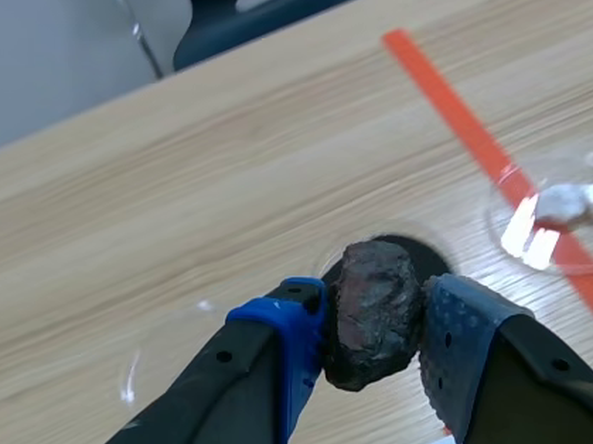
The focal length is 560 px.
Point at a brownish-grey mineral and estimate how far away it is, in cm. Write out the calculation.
Location: (374, 337)
Edge pixels: (368, 384), (384, 242)
Span in the image = √((384 - 368)² + (384 - 242)²) = 143 px
Physical span ≈ 3.3 cm
Distance from the camera = focal length × physical span / span in the image = 560 × 3.3 / 143 = 12.9 cm
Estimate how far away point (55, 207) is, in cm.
43.1
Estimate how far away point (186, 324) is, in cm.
35.0
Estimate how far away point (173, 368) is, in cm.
33.4
